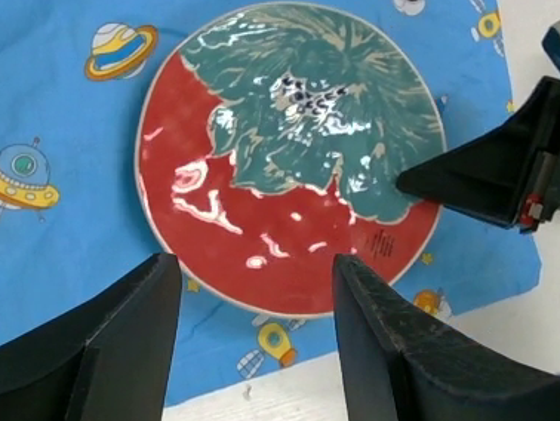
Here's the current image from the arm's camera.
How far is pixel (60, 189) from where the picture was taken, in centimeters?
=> 36.3 centimeters
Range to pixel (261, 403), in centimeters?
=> 42.5 centimeters
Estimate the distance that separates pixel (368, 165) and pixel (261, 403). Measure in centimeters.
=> 19.0 centimeters
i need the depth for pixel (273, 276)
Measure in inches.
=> 15.2 inches
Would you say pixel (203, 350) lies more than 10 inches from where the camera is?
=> yes
